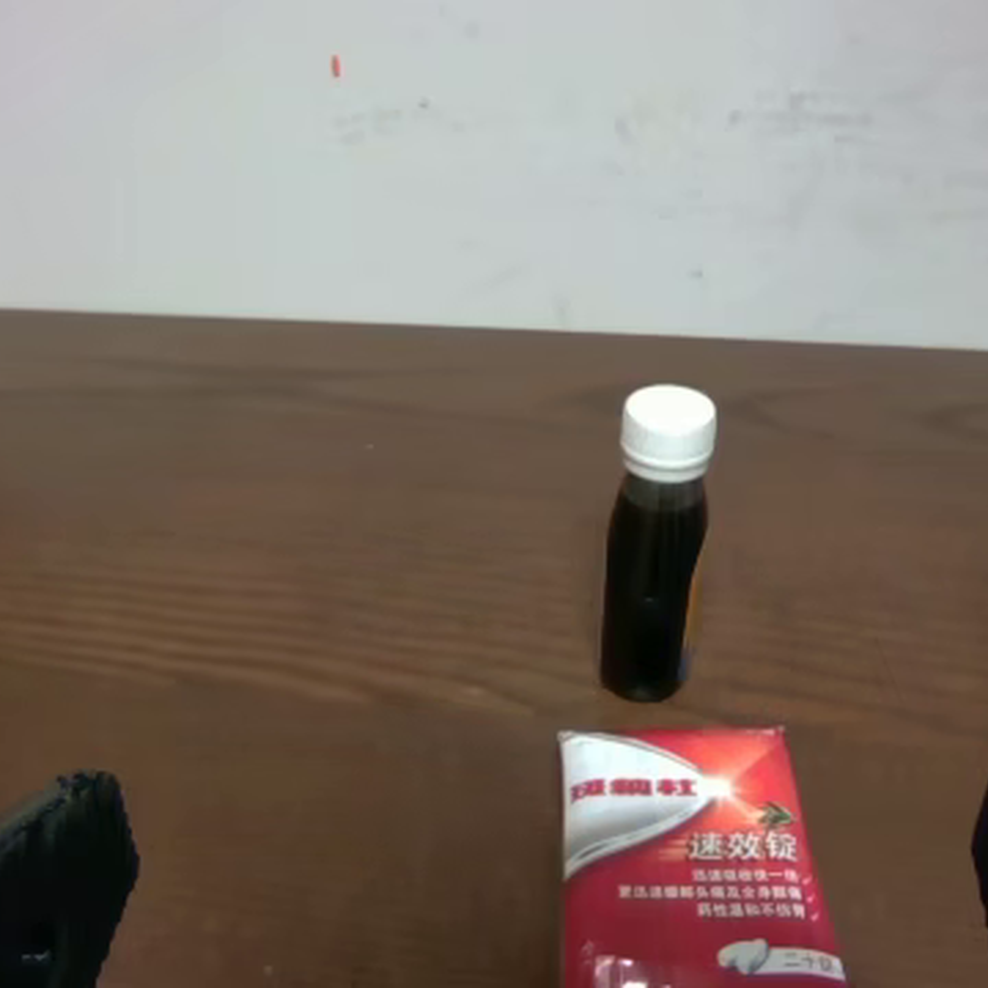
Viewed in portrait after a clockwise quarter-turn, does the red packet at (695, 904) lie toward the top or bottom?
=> bottom
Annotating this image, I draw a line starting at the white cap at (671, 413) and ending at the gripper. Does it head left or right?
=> left
